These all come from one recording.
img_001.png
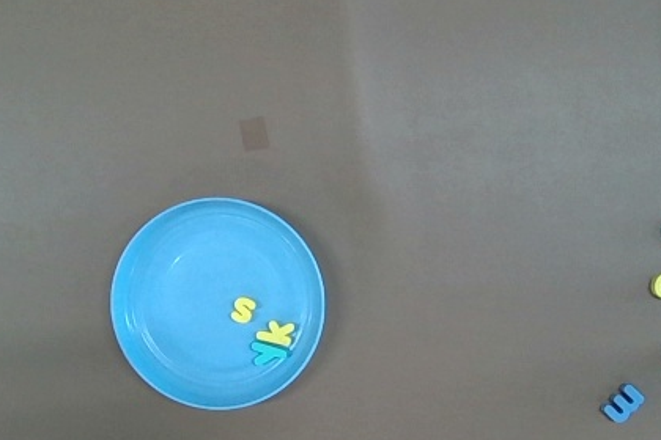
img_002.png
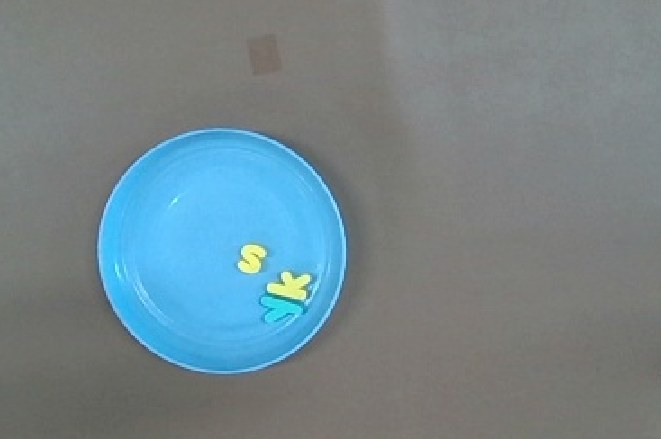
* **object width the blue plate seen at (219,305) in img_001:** 7.8 in
